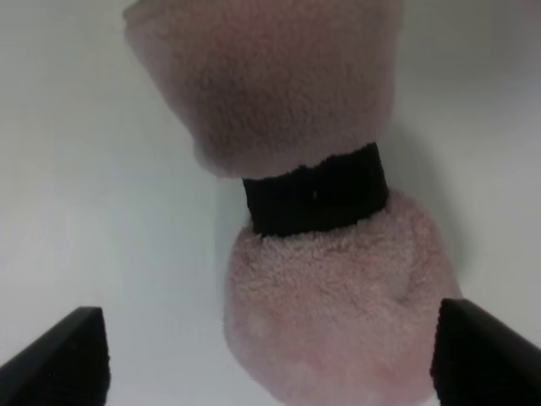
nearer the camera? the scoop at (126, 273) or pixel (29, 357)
There isn't a scoop in this view.
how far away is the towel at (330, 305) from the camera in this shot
about 183 millimeters
